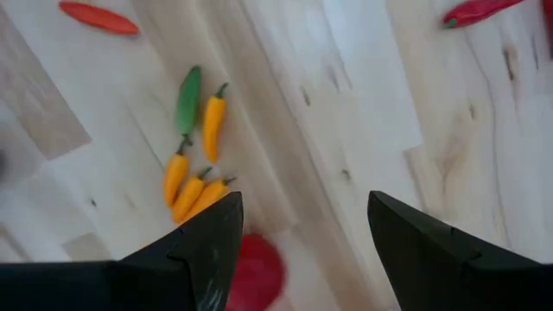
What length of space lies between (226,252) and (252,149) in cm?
16.3

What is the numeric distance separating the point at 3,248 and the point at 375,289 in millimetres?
369

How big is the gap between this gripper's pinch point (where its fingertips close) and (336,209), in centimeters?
16.2

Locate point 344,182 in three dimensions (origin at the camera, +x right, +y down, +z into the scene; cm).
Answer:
(5.9, 2.3, 25.4)

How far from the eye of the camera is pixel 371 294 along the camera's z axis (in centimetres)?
29.5

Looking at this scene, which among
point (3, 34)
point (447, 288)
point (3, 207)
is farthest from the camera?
point (3, 207)

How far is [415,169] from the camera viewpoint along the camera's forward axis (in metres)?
0.25

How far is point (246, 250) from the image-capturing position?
0.23 metres

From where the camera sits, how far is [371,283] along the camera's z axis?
29.1 centimetres

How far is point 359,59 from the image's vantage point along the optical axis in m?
0.22

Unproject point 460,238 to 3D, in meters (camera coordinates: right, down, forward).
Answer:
(0.044, 0.020, 0.069)

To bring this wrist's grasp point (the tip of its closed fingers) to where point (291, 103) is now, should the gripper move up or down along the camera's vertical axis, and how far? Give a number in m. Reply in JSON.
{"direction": "up", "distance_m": 0.063}

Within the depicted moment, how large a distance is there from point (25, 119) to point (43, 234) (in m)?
0.11

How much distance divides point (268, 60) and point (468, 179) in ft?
0.69

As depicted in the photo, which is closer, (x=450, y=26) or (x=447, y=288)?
(x=447, y=288)

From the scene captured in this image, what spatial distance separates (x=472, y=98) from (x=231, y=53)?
0.20 meters

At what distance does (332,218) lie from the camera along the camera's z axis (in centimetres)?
26.5

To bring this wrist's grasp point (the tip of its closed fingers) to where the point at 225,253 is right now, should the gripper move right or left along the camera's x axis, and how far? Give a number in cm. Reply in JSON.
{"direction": "left", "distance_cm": 2.6}

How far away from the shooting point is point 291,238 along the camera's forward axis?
271mm

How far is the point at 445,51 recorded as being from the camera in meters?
0.22

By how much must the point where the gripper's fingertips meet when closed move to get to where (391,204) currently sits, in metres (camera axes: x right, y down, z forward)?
(0.026, -0.003, -0.017)

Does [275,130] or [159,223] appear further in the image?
[159,223]

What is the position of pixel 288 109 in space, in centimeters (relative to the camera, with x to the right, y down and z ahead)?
(0.7, -3.9, 23.2)

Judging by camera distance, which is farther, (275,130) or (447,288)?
(275,130)

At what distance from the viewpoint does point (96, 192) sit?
9.87 inches

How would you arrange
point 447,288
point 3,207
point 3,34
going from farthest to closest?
1. point 3,207
2. point 3,34
3. point 447,288

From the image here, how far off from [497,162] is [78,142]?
0.37m
